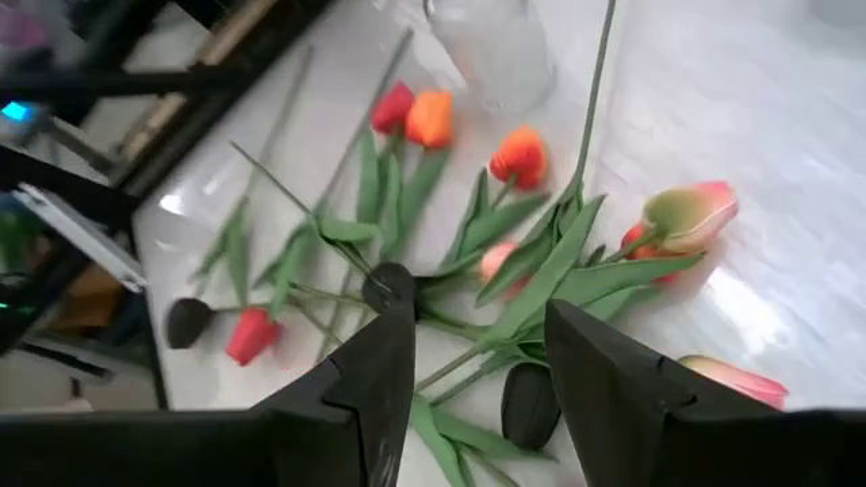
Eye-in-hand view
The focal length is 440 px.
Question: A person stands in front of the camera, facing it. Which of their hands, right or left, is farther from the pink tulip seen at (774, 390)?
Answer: right

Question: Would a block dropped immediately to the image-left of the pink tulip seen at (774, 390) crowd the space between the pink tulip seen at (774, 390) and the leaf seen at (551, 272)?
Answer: yes

